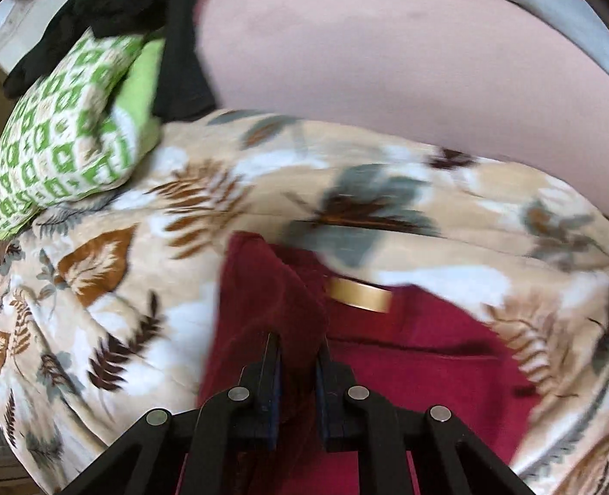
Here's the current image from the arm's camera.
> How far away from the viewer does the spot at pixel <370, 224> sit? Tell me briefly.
From where the picture was taken, the spot at pixel <370, 224> is about 230 mm away.
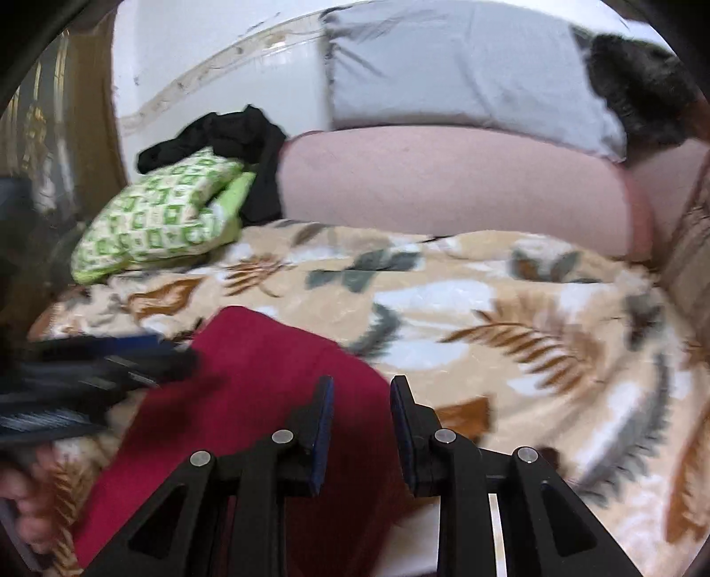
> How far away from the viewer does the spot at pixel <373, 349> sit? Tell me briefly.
From where the picture was taken, the spot at pixel <373, 349> is about 248 mm away.
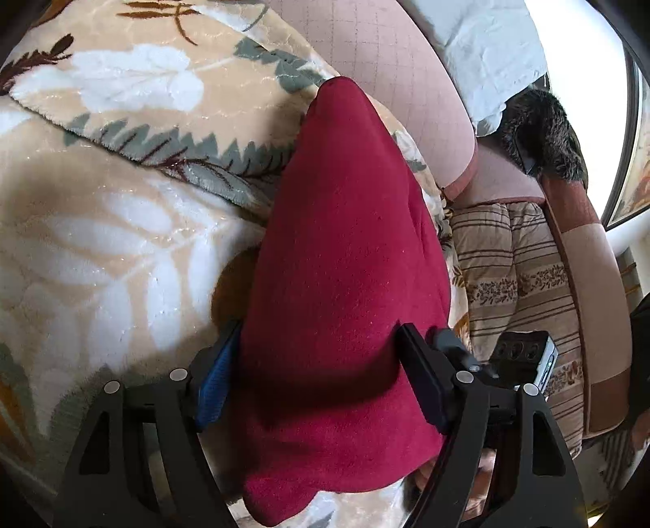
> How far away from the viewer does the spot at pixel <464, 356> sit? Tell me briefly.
From where the picture was taken, the spot at pixel <464, 356> is about 154 mm away.
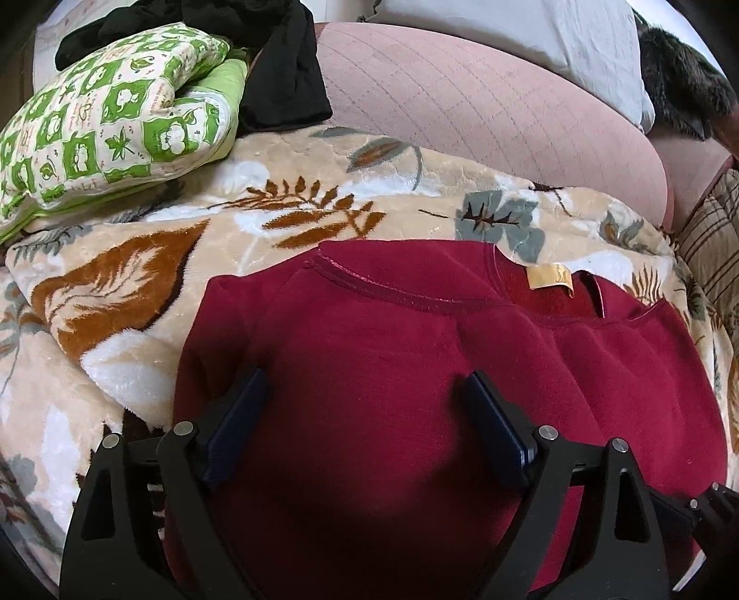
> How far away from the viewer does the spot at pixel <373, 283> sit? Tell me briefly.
From where the picture was taken, the spot at pixel <373, 283> is about 139 mm away.
